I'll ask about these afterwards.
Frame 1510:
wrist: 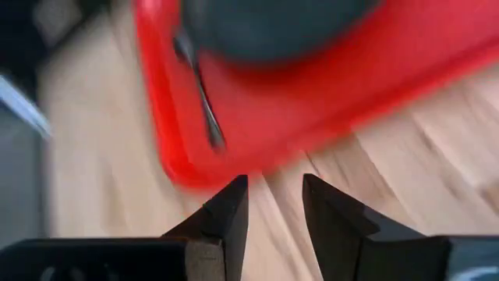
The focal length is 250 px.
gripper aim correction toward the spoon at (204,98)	6.6 cm to the left / 0.1 cm up
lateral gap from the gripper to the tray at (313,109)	4.4 cm to the right
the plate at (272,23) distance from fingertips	20.8 cm
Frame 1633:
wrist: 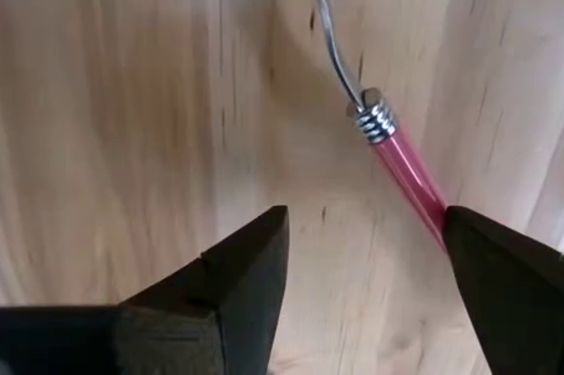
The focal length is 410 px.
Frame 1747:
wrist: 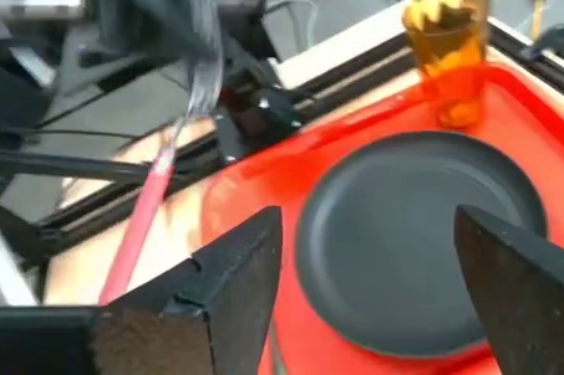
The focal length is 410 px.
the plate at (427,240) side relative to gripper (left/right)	right
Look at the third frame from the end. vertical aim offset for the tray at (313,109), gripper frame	0.2 cm up
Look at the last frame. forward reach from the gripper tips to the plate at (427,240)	26.5 cm
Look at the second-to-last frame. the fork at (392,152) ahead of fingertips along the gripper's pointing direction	0.6 cm
